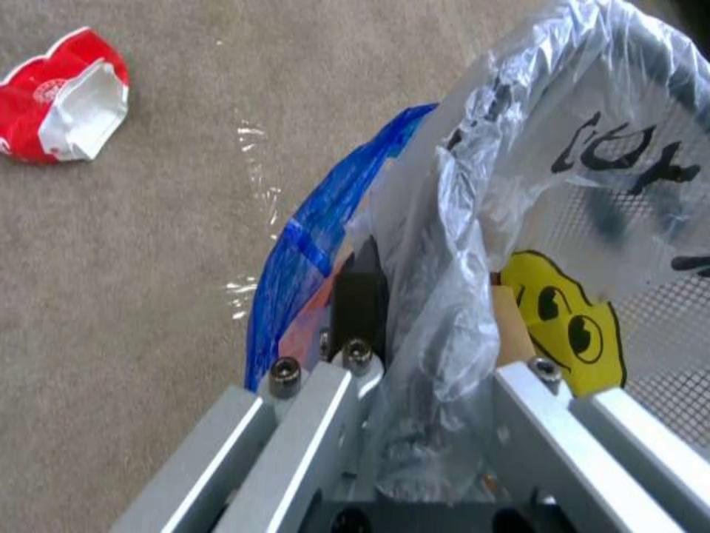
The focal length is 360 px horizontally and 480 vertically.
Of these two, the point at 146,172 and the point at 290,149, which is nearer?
the point at 146,172

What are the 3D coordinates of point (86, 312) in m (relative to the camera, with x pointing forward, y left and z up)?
(0.350, 0.262, -0.034)

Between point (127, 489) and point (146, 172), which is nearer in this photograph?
point (127, 489)

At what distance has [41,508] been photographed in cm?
29.8

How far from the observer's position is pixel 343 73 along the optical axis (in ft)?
2.025

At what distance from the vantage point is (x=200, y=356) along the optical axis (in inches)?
15.20

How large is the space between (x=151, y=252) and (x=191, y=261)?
4.2 cm

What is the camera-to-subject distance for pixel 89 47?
1.366 ft

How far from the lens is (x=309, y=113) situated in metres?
0.555

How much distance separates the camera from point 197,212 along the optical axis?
43.0 centimetres

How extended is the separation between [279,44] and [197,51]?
0.424ft

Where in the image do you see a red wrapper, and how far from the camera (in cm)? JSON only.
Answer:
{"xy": [62, 97], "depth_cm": 36.1}

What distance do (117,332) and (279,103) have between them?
1.036 ft

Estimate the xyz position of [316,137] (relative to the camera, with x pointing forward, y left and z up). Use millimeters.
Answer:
(548, 57, 146)

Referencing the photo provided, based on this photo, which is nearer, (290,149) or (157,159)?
(157,159)

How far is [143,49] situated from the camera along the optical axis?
0.459 metres

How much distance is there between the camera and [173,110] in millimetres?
453

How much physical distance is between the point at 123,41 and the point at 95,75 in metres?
0.081
